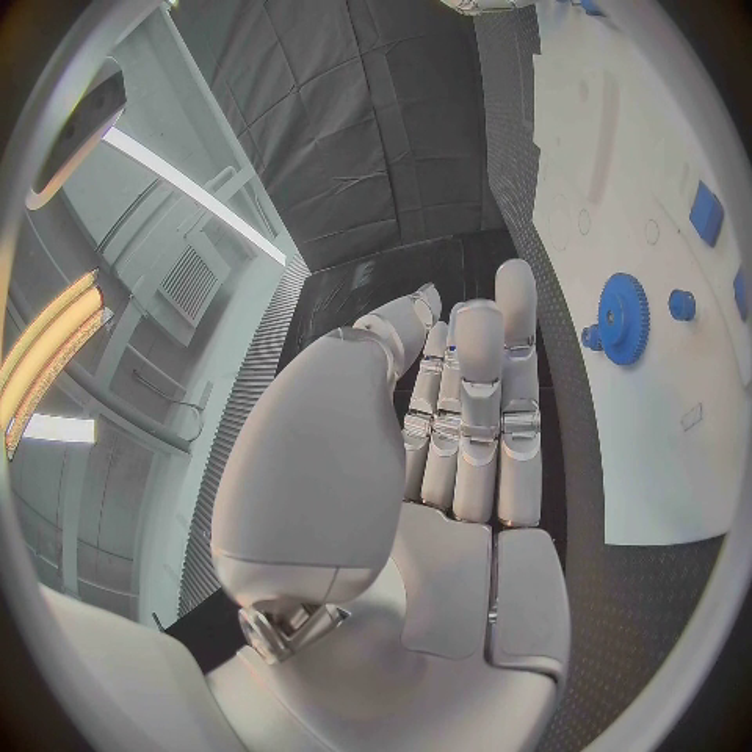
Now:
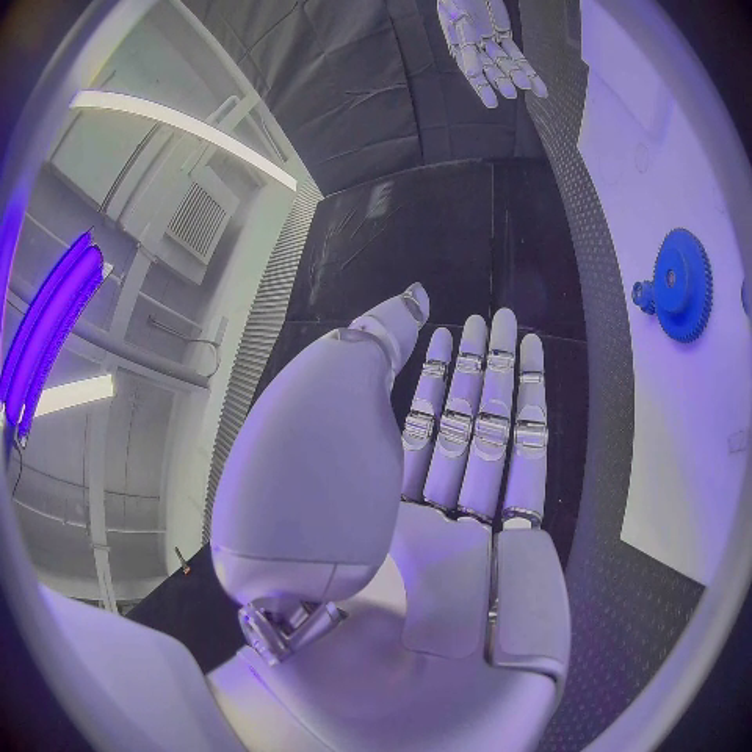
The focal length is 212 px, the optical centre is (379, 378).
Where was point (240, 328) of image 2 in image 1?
[225, 394]
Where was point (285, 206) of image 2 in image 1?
[274, 278]
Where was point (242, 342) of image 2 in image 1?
[226, 408]
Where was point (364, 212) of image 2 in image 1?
[348, 288]
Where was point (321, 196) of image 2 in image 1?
[309, 272]
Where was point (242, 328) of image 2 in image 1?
[227, 394]
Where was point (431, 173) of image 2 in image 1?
[409, 251]
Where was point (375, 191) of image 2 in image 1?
[358, 270]
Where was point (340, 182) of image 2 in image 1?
[327, 260]
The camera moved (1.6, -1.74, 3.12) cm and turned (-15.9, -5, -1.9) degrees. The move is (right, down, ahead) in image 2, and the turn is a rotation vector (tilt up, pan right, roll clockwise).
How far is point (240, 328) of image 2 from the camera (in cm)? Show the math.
Match in image 1: (225, 394)
Lens distortion: too large to triangulate
Depth by eye ≈ 129.9 cm
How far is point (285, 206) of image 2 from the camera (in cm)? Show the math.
Match in image 1: (274, 278)
Lens distortion: too large to triangulate
Depth by eye ≈ 136.6 cm
